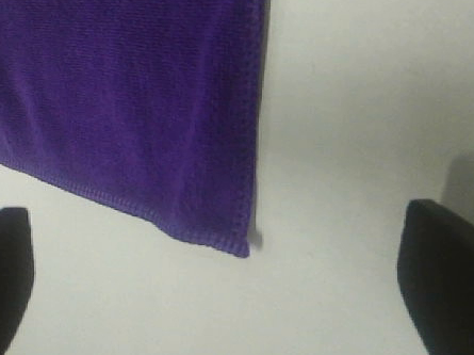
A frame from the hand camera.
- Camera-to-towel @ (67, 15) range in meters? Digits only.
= 0.212
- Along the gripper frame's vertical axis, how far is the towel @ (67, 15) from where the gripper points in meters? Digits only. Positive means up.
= 0.029
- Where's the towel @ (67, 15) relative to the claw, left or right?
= left
